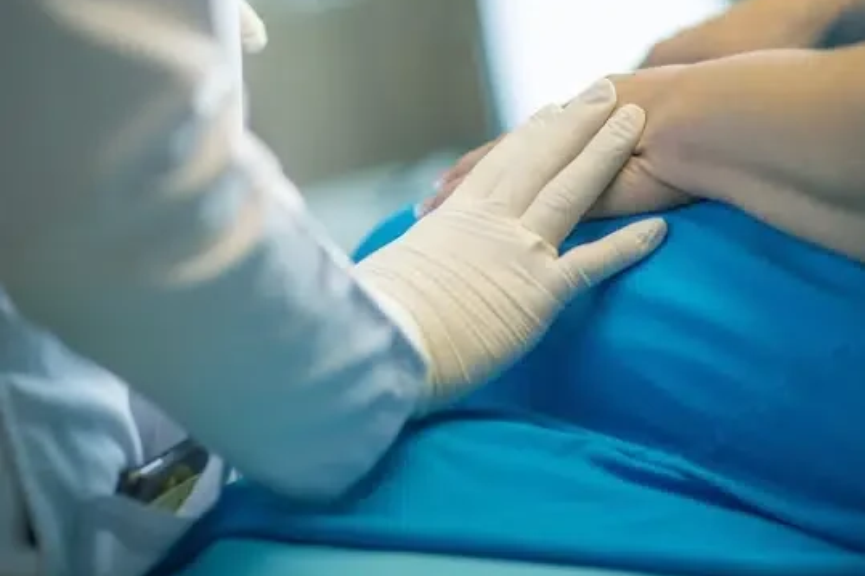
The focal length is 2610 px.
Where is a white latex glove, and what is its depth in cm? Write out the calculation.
Position in the image: (511, 244)
Opposite edges: (424, 408), (633, 106)
Size in the image = √((633 - 424)² + (408 - 106)²) = 367 px
Physical size ≈ 18.0 cm
Depth = focal length × physical size / size in the image = 2610 × 18.0 / 367 = 128.0 cm
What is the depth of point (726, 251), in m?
1.298
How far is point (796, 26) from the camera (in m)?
1.477
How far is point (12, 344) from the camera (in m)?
1.196
